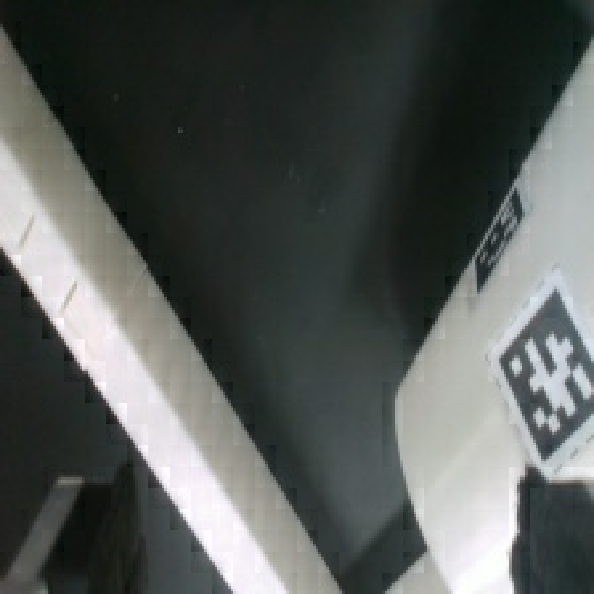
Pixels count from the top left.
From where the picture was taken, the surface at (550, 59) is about 15 centimeters away.
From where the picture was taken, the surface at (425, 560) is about 21 centimeters away.
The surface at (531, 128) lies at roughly 16 centimeters from the camera.
